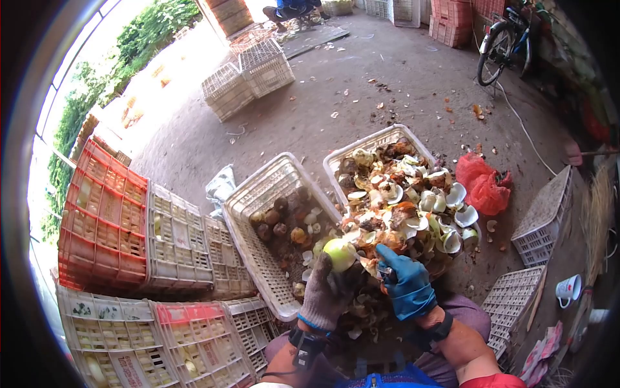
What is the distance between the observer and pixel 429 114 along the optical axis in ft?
3.359

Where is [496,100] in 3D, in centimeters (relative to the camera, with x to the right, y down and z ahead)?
(135.5, -79.9, 99.9)

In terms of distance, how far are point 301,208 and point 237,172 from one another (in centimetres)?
49.6

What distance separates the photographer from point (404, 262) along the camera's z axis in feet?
1.049

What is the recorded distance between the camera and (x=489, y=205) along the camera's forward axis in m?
0.655

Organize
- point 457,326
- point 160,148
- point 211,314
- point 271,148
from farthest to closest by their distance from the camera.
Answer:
point 160,148, point 271,148, point 211,314, point 457,326

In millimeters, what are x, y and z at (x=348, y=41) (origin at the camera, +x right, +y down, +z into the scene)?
(219, -1655, 1570)

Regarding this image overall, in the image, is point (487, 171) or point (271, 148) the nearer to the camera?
point (487, 171)

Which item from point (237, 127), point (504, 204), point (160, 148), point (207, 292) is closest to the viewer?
point (207, 292)

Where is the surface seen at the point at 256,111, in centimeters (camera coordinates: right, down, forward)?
(-50.9, -64.3, 127.0)

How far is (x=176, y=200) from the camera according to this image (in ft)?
1.843

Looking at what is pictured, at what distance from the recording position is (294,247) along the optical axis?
0.856 meters

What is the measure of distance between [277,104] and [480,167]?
4.368ft

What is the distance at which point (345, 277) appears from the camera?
349 mm

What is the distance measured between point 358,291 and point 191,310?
59.3cm

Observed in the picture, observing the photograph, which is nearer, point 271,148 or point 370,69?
point 271,148

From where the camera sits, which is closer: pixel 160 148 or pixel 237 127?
pixel 237 127

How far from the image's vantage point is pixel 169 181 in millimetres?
1224

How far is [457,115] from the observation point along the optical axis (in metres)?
0.997

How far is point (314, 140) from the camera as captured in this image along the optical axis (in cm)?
107.6

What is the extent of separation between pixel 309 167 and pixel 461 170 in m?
0.788

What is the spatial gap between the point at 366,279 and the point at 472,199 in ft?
1.837

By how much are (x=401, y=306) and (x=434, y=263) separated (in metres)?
0.271
